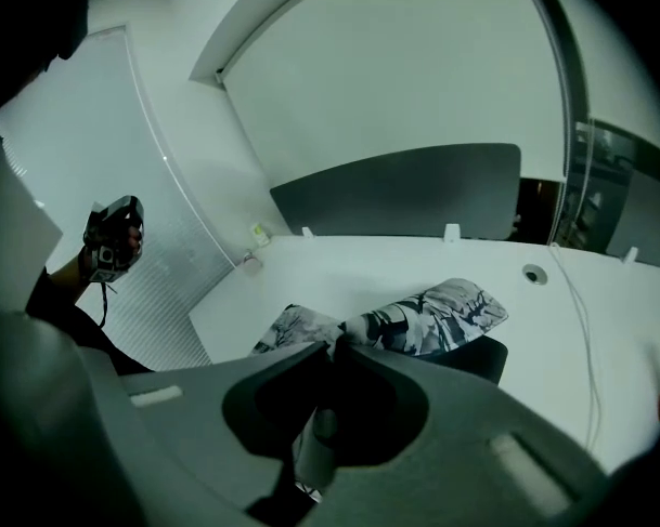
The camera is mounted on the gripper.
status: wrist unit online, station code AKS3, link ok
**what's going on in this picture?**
a gripper is over a white desk with a black and white patterned cloth, with a dark divider panel behind it and a hand holding a dark device off to the left.

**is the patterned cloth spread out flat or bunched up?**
bunched up in the middle

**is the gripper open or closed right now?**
it looks closed, with its tips pinching the cloth.

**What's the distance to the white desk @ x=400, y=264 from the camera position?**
38.1 cm

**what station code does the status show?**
the station code is AKS3.

